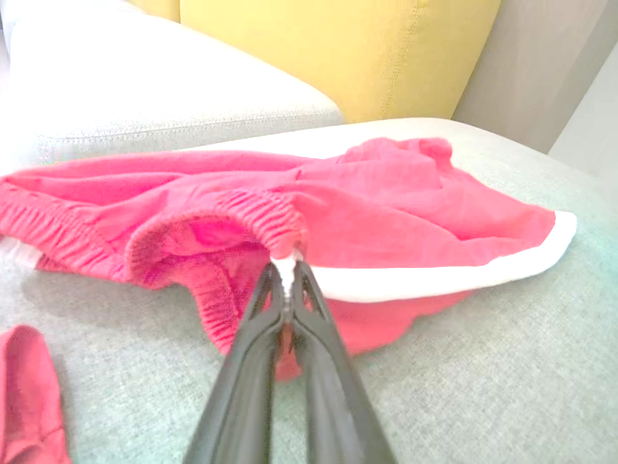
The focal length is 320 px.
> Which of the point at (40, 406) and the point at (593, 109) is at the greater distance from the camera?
Farther: the point at (593, 109)
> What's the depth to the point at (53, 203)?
5.3 inches from the camera.
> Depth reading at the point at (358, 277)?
Approximately 5.2 inches.
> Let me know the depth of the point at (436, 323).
About 6.8 inches.
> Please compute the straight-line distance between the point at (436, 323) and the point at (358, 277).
I get 2.8 inches.
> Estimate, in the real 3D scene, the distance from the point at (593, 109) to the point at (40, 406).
Approximately 47.0 inches.
